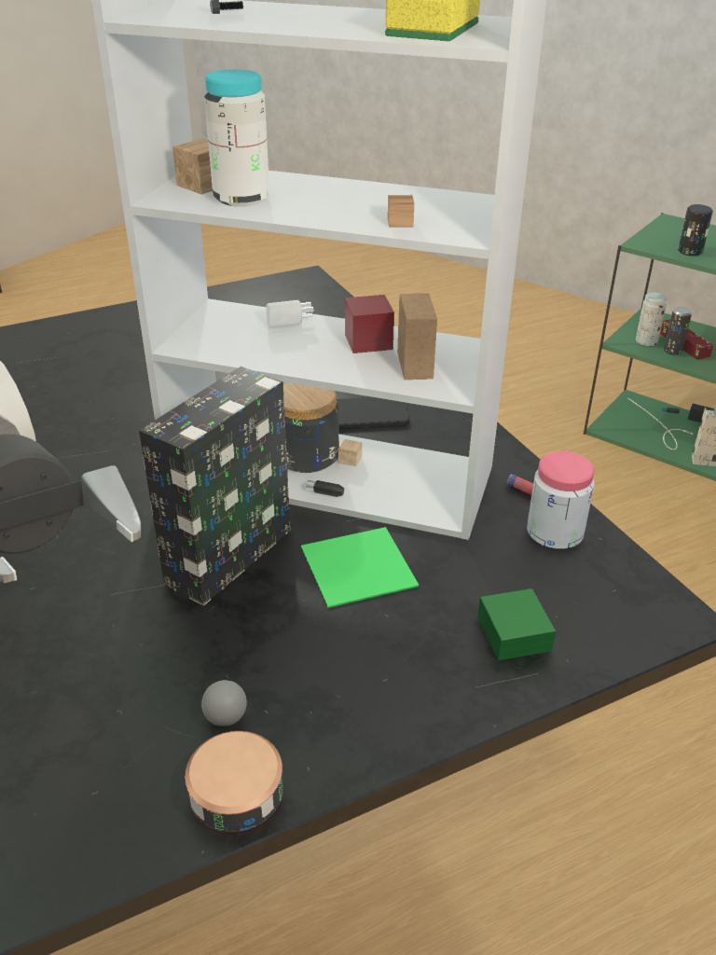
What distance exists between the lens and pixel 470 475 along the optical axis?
3.419 feet

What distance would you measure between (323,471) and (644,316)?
68.21 inches

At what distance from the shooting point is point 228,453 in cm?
94.4

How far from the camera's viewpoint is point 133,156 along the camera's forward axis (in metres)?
0.960

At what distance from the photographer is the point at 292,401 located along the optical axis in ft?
3.768

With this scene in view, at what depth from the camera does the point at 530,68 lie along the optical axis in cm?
86.5

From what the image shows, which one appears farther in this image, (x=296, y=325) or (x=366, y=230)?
(x=296, y=325)

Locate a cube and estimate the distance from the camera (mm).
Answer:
(369, 324), 1063 mm

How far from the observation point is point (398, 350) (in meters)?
1.071

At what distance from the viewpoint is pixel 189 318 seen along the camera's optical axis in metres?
1.154

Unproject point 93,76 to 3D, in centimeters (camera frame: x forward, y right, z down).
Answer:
(387.5, -113.5, -172.0)

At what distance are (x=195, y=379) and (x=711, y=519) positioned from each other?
5.902ft

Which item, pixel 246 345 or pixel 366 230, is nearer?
pixel 366 230

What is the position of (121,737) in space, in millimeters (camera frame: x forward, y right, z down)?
(861, -226, 248)

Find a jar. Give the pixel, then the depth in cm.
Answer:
(237,137), 92.5 cm

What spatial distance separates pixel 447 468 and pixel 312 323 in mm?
261

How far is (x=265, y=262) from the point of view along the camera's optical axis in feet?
12.902

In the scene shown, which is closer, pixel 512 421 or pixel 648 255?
pixel 648 255

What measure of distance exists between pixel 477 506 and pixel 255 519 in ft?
0.940
